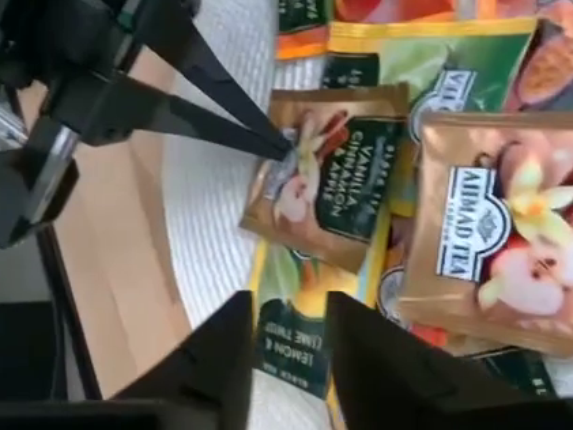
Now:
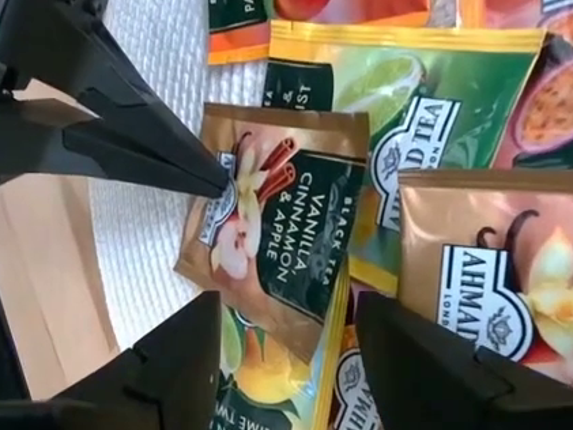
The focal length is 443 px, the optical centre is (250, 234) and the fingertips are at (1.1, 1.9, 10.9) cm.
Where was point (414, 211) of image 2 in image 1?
[431, 144]
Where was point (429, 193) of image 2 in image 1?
[442, 130]
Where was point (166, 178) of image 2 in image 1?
[241, 142]
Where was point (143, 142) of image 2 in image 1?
[228, 110]
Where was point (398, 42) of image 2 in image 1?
[430, 33]
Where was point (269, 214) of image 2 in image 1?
[326, 167]
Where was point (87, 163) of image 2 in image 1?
[184, 125]
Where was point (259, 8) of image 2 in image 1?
[320, 15]
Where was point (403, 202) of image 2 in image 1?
[423, 137]
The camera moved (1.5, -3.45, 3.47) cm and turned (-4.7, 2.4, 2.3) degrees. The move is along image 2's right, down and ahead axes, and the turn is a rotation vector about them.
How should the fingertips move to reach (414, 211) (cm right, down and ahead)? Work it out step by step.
Match in image 1: (431, 144)
Lens distortion: small
Corrected for the turn = (431, 144) rotated by (4.7, -2.4, -2.3) degrees = (409, 100)
Parallax in y = 100 − 211 = -111 px
Pixels from centre = 100 − 234 = -134 px
Depth = (focal length × move down − pixels from centre × move ahead) ÷ parallax = (443 × (-3.45) − (-134) × 3.47) ÷ (-111) = (-1528.35 − (-464.98)) ÷ (-111) = -1063.37 ÷ (-111) = 9.6 cm
Right of the camera = (x − centre x) × depth ÷ focal length = (414 − 250) × 9.6 ÷ 443 = 3.6 cm
Down from the camera = (y − centre y) × depth ÷ focal length = (211 − 234) × 9.6 ÷ 443 = -0.5 cm
From the fingertips = (right, down, depth) − fingertips = (3.6, -0.5, 9.6) − (1.1, 1.9, 10.9) = (2.5, -2.4, -1.3) cm
Is that point where the fingertips would close? no
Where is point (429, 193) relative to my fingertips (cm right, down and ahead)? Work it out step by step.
Match in image 1: (442, 130)
Lens distortion: small
Corrected for the turn = (442, 130) rotated by (4.7, -2.4, -2.3) degrees = (419, 86)
Parallax in y = 86 − 193 = -107 px
Pixels from centre = 86 − 234 = -148 px
Depth = (focal length × move down − pixels from centre × move ahead) ÷ parallax = (443 × (-3.45) − (-148) × 3.47) ÷ (-107) = (-1528.35 − (-513.56)) ÷ (-107) = -1014.79 ÷ (-107) = 9.5 cm
Right of the camera = (x − centre x) × depth ÷ focal length = (429 − 250) × 9.5 ÷ 443 = 3.8 cm
Down from the camera = (y − centre y) × depth ÷ focal length = (193 − 234) × 9.5 ÷ 443 = -0.9 cm
From the fingertips = (right, down, depth) − fingertips = (3.8, -0.9, 9.5) − (1.1, 1.9, 10.9) = (2.7, -2.8, -1.4) cm
Is that point where the fingertips would close? no
